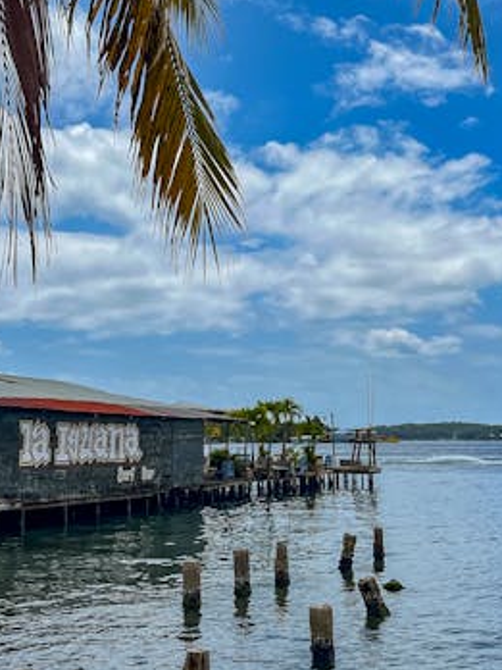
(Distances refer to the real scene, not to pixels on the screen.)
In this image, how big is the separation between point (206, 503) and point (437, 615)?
32.3 meters

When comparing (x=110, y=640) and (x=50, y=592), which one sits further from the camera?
(x=50, y=592)

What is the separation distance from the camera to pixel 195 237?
6419 millimetres

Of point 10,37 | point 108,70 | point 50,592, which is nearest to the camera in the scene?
point 10,37

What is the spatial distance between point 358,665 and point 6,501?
61.9 ft

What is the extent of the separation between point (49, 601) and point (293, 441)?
5214 centimetres

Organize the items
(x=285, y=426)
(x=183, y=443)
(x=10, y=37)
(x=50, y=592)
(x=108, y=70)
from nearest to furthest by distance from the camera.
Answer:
(x=10, y=37)
(x=108, y=70)
(x=50, y=592)
(x=183, y=443)
(x=285, y=426)

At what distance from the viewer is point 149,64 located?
20.1 feet

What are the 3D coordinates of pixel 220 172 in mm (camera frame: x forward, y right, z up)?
(6303, -222, 1163)

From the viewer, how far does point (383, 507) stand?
2352 inches

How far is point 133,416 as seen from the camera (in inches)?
1648

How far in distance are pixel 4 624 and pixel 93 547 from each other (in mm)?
12769

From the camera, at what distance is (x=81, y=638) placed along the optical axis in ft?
62.2

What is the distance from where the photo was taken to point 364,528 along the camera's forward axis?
1756 inches

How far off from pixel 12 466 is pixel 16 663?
17926 mm

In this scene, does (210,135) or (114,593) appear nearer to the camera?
(210,135)

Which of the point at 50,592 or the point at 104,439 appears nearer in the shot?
the point at 50,592

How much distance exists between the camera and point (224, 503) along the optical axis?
2187 inches

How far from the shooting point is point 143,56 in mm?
6104

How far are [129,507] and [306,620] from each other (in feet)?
69.1

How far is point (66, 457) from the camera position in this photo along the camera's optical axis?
37.1m

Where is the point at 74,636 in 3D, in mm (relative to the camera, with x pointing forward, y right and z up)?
(19097, -3711, -6248)

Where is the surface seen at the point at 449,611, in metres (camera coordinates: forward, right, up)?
(23.77, 5.06, -7.03)
